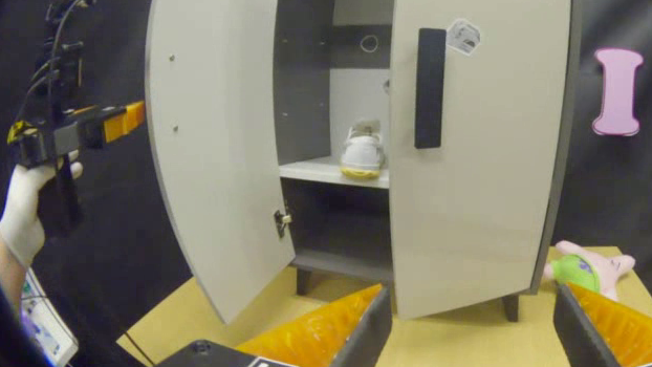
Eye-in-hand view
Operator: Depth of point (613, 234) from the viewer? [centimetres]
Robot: about 80.5cm
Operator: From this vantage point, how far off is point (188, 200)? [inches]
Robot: about 17.4in
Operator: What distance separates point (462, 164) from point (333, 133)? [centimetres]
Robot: about 48.7cm
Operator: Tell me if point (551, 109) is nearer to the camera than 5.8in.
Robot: no
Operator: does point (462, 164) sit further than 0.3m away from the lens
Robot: yes
